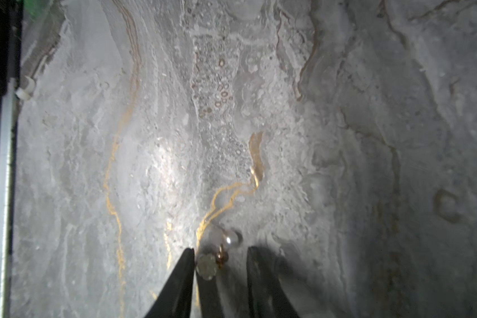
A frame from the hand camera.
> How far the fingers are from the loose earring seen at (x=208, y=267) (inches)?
0.4 in
